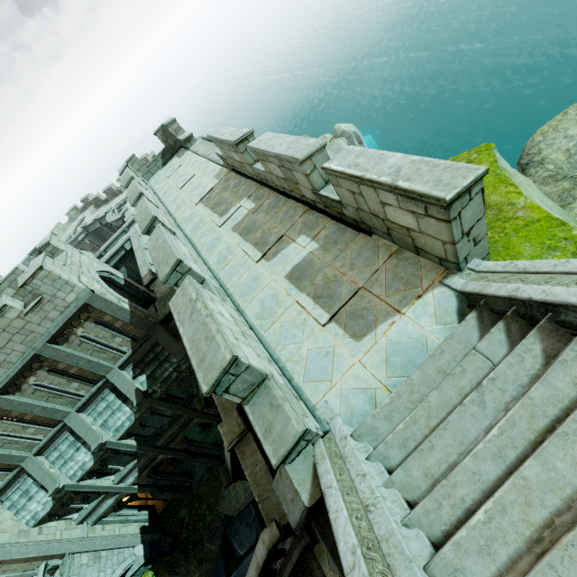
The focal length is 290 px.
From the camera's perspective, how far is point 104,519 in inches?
733

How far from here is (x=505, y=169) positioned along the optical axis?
515cm

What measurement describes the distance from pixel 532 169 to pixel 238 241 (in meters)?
9.45

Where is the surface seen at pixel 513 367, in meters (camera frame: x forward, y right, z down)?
(2.60, 2.02, 0.71)

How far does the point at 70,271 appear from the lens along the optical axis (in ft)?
42.5

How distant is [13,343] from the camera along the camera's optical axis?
1237 cm

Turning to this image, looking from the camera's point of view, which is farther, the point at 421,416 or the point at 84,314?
the point at 84,314

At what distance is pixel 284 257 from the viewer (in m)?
6.20

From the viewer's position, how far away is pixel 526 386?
8.13 ft

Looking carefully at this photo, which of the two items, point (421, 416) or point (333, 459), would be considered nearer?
point (421, 416)

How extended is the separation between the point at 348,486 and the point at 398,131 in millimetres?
57599

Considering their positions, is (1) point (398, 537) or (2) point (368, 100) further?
(2) point (368, 100)

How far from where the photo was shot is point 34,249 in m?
13.9

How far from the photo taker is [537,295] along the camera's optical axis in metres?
2.73

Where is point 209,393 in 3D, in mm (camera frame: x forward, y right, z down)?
(3572, -977, 1301)

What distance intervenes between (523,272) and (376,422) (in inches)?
91.3

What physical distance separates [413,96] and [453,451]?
65379 millimetres

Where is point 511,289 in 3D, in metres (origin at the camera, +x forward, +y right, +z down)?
(3.05, 2.36, 0.01)

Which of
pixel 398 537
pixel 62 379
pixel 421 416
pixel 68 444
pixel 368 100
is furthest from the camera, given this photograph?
pixel 368 100

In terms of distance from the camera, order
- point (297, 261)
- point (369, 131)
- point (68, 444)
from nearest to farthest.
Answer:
point (297, 261) < point (68, 444) < point (369, 131)

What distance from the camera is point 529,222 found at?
430 centimetres

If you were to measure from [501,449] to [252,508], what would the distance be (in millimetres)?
21805

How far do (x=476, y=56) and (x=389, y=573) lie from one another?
74218 mm
